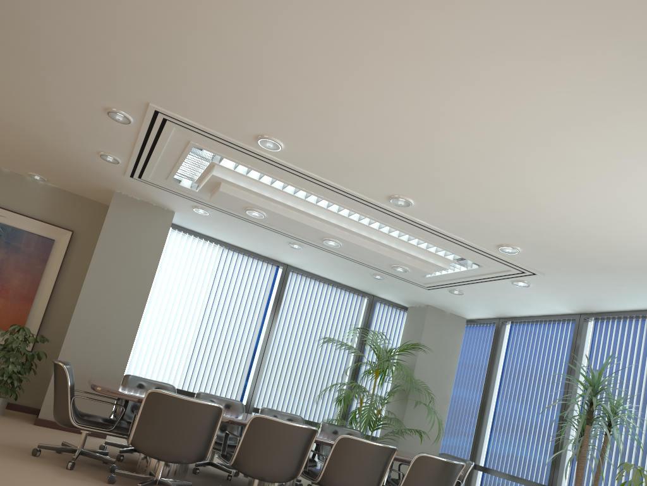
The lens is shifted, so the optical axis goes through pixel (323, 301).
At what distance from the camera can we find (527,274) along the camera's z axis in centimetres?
631

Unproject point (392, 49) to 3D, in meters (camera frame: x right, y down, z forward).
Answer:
(0.39, -1.41, 3.12)

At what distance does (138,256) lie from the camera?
7227mm

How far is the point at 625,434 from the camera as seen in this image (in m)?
6.46

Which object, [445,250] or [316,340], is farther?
[316,340]

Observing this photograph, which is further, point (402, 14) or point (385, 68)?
point (385, 68)

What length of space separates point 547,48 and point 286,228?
384 centimetres

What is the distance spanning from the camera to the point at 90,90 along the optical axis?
4551 millimetres

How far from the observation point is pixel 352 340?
9.30m

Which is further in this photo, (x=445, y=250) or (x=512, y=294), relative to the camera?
(x=512, y=294)

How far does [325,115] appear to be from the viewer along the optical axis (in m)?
4.01

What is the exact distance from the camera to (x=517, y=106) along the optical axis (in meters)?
3.34

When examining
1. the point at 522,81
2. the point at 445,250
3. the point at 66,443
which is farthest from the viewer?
the point at 445,250

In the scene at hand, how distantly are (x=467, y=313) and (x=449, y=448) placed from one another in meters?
2.23

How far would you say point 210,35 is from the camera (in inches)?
135

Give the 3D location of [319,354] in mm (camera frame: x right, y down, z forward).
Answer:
(-67, 839, 9055)

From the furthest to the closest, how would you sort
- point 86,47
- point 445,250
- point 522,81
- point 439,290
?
point 439,290, point 445,250, point 86,47, point 522,81

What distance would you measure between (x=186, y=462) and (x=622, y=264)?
4.40 m

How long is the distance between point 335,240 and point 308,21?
3.30 metres

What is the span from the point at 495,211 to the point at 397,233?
150 centimetres

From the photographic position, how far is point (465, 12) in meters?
2.72

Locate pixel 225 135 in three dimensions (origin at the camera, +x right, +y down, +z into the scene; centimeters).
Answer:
(-84, -142, 476)

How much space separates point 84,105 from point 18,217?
332 cm
